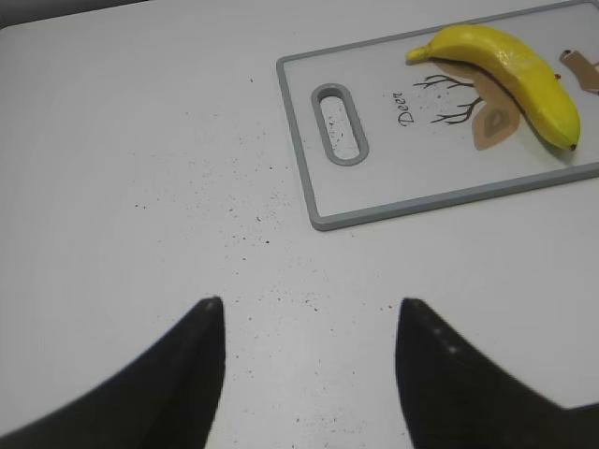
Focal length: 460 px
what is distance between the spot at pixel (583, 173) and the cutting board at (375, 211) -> 6.9 inches.
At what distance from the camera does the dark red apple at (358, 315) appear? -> No dark red apple in this image.
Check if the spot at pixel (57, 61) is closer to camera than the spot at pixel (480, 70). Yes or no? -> No.
